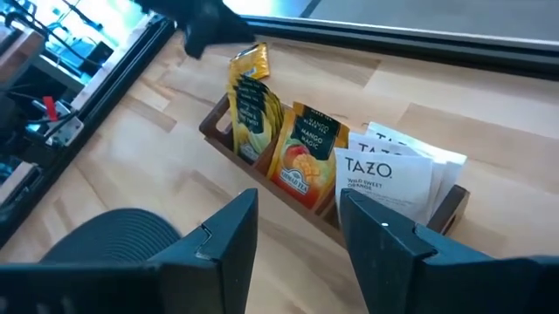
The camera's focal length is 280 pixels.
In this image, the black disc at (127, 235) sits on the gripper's left.
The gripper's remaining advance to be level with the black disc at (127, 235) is 21.7 centimeters.
